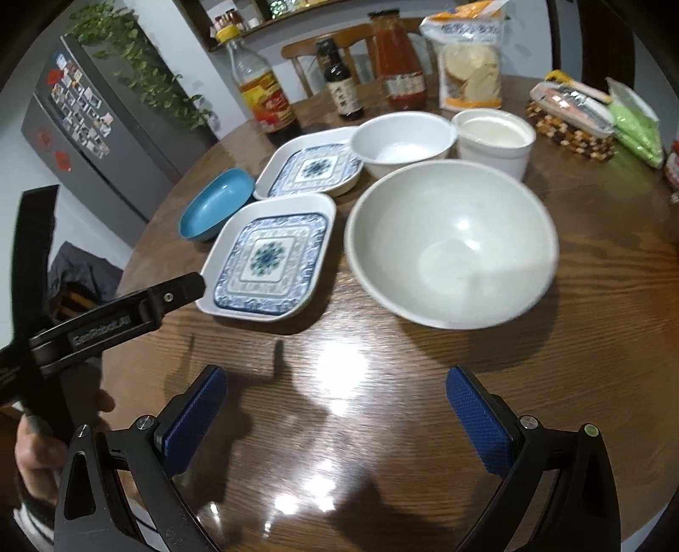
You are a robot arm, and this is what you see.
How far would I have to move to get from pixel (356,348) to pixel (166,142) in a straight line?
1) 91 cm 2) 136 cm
2
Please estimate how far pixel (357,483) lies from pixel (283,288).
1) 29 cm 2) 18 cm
2
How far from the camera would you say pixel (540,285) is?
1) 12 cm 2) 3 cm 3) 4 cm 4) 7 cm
1
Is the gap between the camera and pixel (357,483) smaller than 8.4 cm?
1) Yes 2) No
2
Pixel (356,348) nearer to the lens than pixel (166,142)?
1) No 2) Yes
2
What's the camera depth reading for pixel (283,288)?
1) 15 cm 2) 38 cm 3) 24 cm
3
